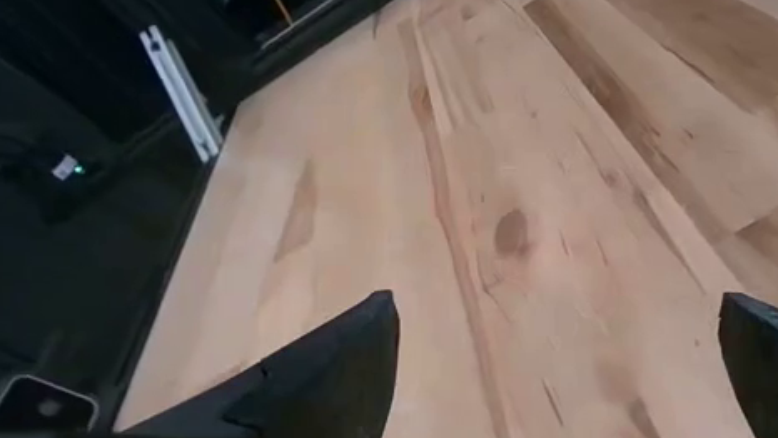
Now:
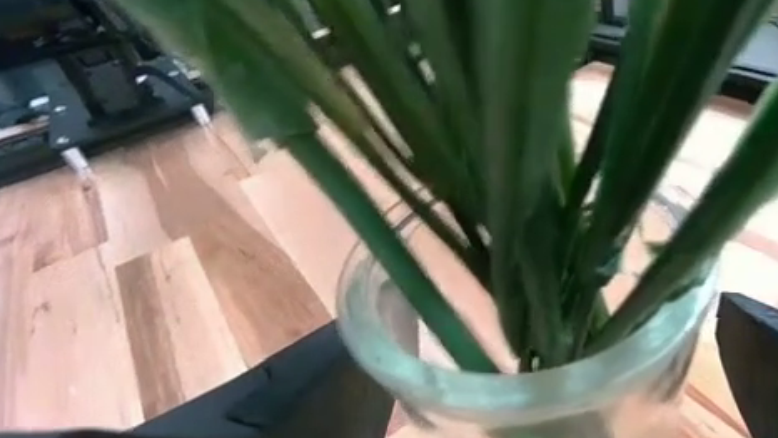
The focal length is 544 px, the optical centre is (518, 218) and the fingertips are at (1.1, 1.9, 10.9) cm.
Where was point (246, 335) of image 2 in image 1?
[652, 25]
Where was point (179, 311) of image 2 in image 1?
[587, 22]
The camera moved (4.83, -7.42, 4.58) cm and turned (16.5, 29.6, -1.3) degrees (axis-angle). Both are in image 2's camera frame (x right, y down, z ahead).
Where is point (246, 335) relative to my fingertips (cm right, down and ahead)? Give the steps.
Match in image 1: (652, 25)
Lens distortion: small
Without the rotation = (652, 25) rotated by (-16.5, -29.6, 1.3) degrees = (365, 191)
Disparity in y = 191 - 335 = -144 px
Pixels from centre = 191 - 218 = -27 px
Depth = (focal length * move down - pixels from centre * move ahead) / disparity = (544 * (-7.42) - (-27) * 4.58) / (-144) = (-4036.48 - (-123.66)) / (-144) = -3912.82 / (-144) = 27.2 cm
Right of the camera = (x - centre x) * depth / focal length = (246 - 518) * 27.2 / 544 = -13.6 cm
Down from the camera = (y - centre y) * depth / focal length = (335 - 218) * 27.2 / 544 = 5.9 cm
Offset = (right, down, depth) - fingertips = (-13.6, 5.9, 27.2) - (1.1, 1.9, 10.9) = (-14.7, 4.0, 16.3) cm
Between the fingers? no
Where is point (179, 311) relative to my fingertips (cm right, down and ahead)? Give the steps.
Match in image 1: (587, 22)
Lens distortion: small
Without the rotation = (587, 22) rotated by (-16.5, -29.6, 1.3) degrees = (300, 181)
Disparity in y = 181 - 311 = -130 px
Pixels from centre = 181 - 218 = -37 px
Depth = (focal length * move down - pixels from centre * move ahead) / disparity = (544 * (-7.42) - (-37) * 4.58) / (-130) = (-4036.48 - (-169.46)) / (-130) = -3867.02 / (-130) = 29.7 cm
Right of the camera ≈ -18.7 cm
Down from the camera ≈ 5.2 cm
Offset = (right, down, depth) - fingertips = (-18.7, 5.2, 29.7) - (1.1, 1.9, 10.9) = (-19.8, 3.3, 18.8) cm
Between the fingers? no
